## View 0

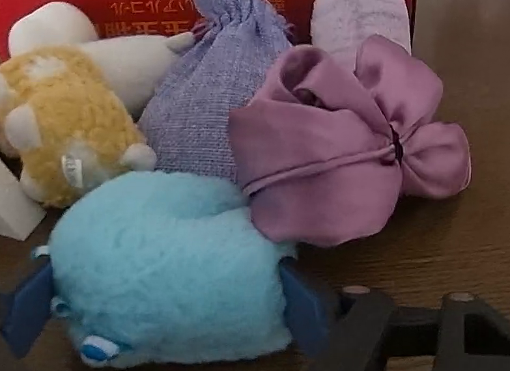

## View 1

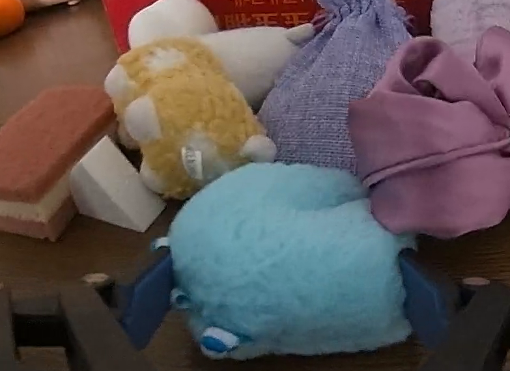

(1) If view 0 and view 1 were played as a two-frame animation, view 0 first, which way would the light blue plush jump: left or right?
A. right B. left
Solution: A. right
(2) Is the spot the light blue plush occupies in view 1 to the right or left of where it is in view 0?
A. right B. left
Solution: A. right
